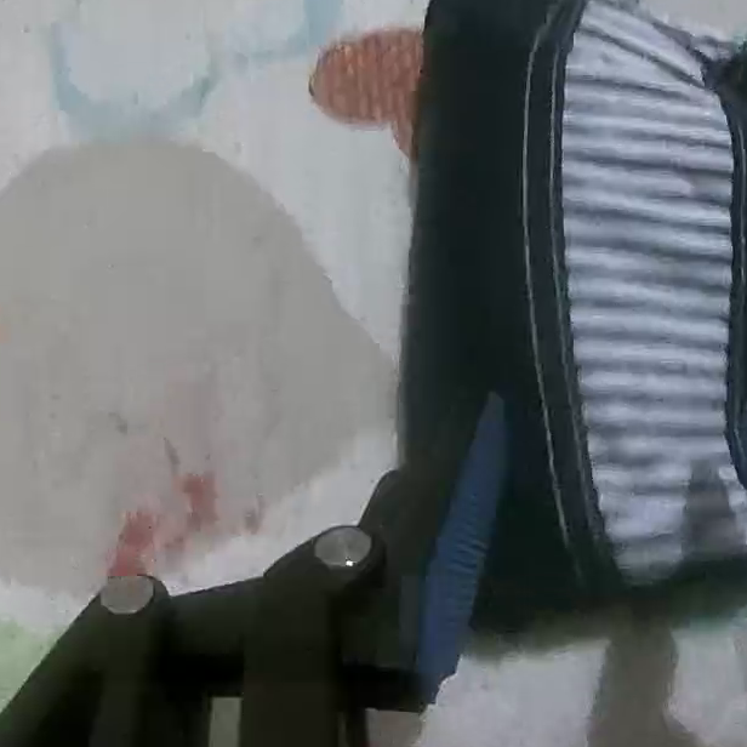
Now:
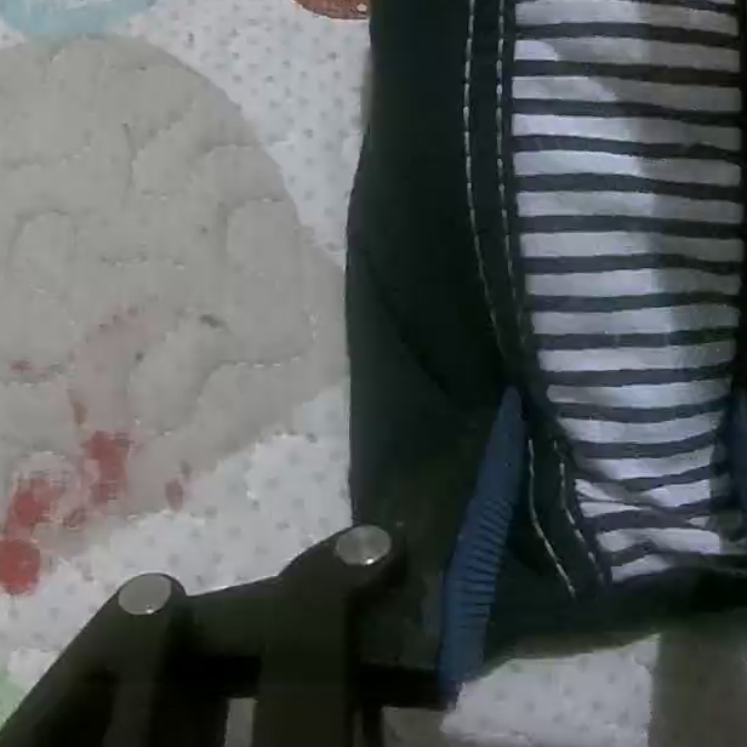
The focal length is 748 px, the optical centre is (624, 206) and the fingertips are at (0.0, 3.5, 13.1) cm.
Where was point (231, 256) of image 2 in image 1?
[283, 331]
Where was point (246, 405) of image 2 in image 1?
[304, 448]
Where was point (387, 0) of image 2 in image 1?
[429, 123]
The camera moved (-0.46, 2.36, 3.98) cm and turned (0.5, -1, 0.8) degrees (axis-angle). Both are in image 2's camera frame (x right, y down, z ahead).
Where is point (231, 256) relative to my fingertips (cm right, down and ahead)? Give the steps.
Match in image 1: (283, 331)
Lens distortion: too large to triangulate
Depth by eye ≈ 12.5 cm
Right of the camera ≈ -7.3 cm
Down from the camera ≈ 0.9 cm
Offset = (right, down, depth) − fingertips = (-7.3, 0.9, 12.5) − (0.0, 3.5, 13.1) = (-7.3, -2.6, -0.6) cm
Between the fingers? no
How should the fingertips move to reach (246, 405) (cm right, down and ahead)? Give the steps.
Match in image 1: (304, 448)
Lens distortion: noticeable, but triangulation still works here
Without the rotation = (304, 448) rotated by (-0.5, 1, -0.8) degrees = (322, 458)
Parallax in x = 322 − 246 = 76 px
Pixels from centre = 322 − 624 = -302 px
Depth = (focal length × move right − pixels from centre × move ahead) / parallax = (748 × (-0.46) − (-302) × 3.98) / 76 = (-344.08 − (-1201.96)) / 76 = 857.88 / 76 = 11.3 cm
Right of the camera ≈ -6.5 cm
Down from the camera ≈ 3.4 cm
Offset = (right, down, depth) − fingertips = (-6.5, 3.4, 11.3) − (0.0, 3.5, 13.1) = (-6.5, -0.1, -1.8) cm
Between the fingers? no
